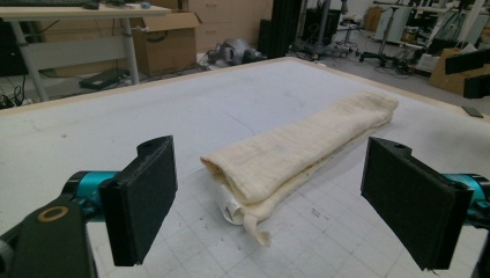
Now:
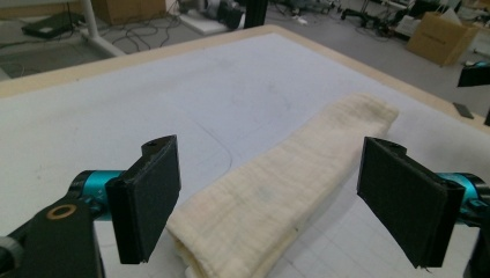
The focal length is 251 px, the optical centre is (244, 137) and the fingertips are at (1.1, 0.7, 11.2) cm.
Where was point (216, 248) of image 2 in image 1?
[243, 174]
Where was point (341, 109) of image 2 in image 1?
[347, 102]
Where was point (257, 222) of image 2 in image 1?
[274, 164]
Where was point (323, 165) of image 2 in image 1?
[328, 131]
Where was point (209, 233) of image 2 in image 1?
[237, 165]
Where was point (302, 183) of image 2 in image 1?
[310, 141]
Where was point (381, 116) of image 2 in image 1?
[383, 106]
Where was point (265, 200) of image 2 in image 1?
[280, 152]
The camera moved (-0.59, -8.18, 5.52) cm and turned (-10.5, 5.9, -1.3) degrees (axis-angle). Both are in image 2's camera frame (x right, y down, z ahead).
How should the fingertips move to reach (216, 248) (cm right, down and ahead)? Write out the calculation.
In image 1: (243, 174)
Lens distortion: small
Corrected for the turn = (243, 174) rotated by (10.5, -5.9, 1.3) degrees = (217, 127)
Disparity in y = 127 - 248 = -121 px
Pixels from centre = 127 - 137 = -10 px
Depth = (focal length × move down - pixels from centre × move ahead) / disparity = (251 × (-8.18) - (-10) × 5.52) / (-121) = (-2053.18 - (-55.2)) / (-121) = -1997.98 / (-121) = 16.5 cm
Right of the camera = (x - centre x) × depth / focal length = (216 - 244) × 16.5 / 251 = -1.8 cm
Down from the camera = (y - centre y) × depth / focal length = (248 - 137) × 16.5 / 251 = 7.3 cm
Offset = (right, down, depth) - fingertips = (-1.8, 7.3, 16.5) - (1.1, 0.7, 11.2) = (-2.9, 6.6, 5.3) cm
If I closed now, would that point be between the fingertips? no
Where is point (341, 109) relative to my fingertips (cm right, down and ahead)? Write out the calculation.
In image 1: (347, 102)
Lens distortion: small
Corrected for the turn = (347, 102) rotated by (10.5, -5.9, 1.3) degrees = (323, 58)
Disparity in y = 58 - 109 = -51 px
Pixels from centre = 58 - 137 = -79 px
Depth = (focal length × move down - pixels from centre × move ahead) / disparity = (251 × (-8.18) - (-79) × 5.52) / (-51) = (-2053.18 - (-436.08)) / (-51) = -1617.1 / (-51) = 31.7 cm
Right of the camera = (x - centre x) × depth / focal length = (341 - 244) × 31.7 / 251 = 12.3 cm
Down from the camera = (y - centre y) × depth / focal length = (109 - 137) × 31.7 / 251 = -3.5 cm
Offset = (right, down, depth) - fingertips = (12.3, -3.5, 31.7) - (1.1, 0.7, 11.2) = (11.2, -4.2, 20.5) cm
If I closed now, would that point be between the fingertips? no
